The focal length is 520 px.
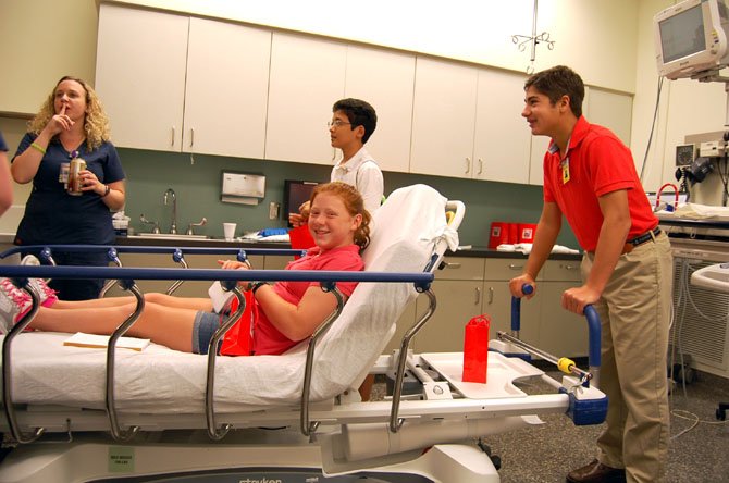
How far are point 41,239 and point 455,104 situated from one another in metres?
2.79

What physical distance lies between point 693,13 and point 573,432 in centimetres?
251

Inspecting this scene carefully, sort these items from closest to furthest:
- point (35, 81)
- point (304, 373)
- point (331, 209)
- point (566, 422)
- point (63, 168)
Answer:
1. point (304, 373)
2. point (331, 209)
3. point (63, 168)
4. point (566, 422)
5. point (35, 81)

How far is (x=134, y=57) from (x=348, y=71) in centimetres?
135

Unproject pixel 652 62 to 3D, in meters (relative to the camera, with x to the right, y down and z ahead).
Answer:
(2.38, -1.48, 4.29)

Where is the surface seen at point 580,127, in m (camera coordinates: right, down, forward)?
(0.76, -0.40, 1.84)

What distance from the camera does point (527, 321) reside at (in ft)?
11.9

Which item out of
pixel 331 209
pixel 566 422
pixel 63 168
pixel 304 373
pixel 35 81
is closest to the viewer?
pixel 304 373

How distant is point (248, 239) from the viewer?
3.29 metres

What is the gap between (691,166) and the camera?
147 inches

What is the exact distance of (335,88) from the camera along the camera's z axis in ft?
11.6

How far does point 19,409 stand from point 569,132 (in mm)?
1849

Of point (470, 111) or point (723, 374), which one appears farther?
point (470, 111)

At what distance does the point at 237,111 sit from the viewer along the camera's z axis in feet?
10.9

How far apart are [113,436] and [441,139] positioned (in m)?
3.08

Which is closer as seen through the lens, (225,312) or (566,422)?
(225,312)

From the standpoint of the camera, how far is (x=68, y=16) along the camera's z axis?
129 inches

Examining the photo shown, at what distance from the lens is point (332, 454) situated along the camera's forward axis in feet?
4.66

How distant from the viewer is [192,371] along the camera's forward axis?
3.98ft

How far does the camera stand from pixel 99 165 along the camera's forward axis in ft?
7.57

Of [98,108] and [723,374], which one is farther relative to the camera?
[723,374]

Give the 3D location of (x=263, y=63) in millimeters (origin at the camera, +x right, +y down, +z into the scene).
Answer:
(-654, -1156, 3375)

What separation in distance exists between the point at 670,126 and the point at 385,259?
12.3 ft
